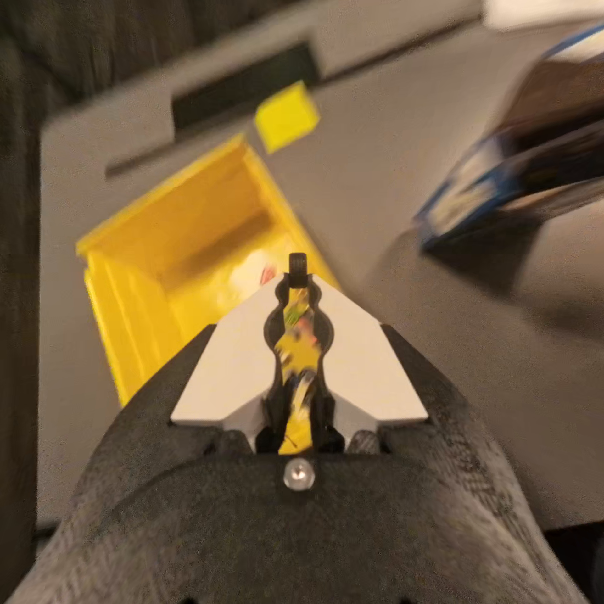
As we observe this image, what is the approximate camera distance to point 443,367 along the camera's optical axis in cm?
27.3

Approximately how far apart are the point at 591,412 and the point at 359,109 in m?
0.444

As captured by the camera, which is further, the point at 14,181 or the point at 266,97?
the point at 14,181

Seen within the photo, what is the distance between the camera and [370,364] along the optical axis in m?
0.079

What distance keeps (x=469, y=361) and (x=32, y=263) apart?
80.03 inches

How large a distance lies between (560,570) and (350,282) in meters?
0.280

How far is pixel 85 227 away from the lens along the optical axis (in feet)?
1.362

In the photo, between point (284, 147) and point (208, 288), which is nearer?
point (208, 288)

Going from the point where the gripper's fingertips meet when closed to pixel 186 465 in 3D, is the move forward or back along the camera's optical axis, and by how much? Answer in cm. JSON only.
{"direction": "back", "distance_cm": 9.9}

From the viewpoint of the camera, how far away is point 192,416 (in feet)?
0.211

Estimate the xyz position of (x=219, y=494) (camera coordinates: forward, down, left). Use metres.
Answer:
(0.047, 0.036, 0.015)

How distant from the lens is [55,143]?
472mm

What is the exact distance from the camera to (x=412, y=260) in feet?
0.998

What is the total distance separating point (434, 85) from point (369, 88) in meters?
0.088

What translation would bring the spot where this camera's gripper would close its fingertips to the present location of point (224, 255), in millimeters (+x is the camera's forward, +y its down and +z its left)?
(200, -50, 107)

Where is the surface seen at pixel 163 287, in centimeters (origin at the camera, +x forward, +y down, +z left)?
(36.0, -2.1, 19.7)

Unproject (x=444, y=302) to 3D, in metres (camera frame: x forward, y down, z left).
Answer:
(0.287, 0.001, -0.162)

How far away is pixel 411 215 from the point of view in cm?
31.6

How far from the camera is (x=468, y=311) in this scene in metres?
0.280

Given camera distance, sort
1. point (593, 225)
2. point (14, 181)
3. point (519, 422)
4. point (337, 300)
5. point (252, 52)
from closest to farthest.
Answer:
point (337, 300) → point (519, 422) → point (593, 225) → point (252, 52) → point (14, 181)

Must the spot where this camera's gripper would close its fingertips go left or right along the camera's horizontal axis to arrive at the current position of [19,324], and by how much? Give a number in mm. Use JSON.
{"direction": "left", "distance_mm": 1486}

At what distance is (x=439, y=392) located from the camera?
0.233 feet

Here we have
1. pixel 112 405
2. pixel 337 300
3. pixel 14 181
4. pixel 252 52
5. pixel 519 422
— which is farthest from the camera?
pixel 14 181

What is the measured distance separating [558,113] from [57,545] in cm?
26.7

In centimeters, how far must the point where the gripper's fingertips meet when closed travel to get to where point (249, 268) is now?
20.3

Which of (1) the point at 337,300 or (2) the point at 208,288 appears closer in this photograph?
(1) the point at 337,300

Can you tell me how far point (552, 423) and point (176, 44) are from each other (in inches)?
90.58
